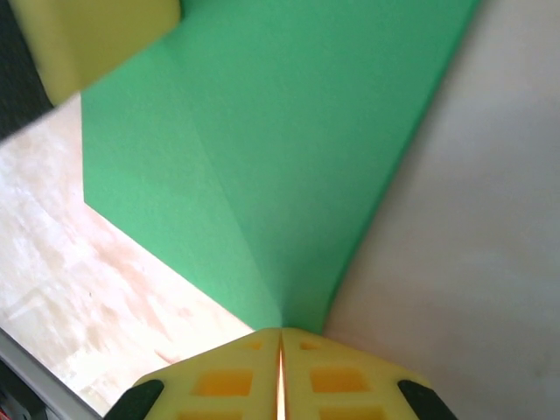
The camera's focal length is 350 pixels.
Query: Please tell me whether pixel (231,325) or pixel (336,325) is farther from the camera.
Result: Pixel (231,325)
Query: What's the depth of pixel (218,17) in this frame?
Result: About 6.7 cm
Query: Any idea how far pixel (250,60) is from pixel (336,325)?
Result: About 6.2 cm
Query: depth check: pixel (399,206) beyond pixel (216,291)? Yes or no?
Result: No
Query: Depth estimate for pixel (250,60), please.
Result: About 6.7 cm
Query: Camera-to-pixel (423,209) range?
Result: About 6.4 cm
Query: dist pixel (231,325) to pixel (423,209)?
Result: About 6.7 cm
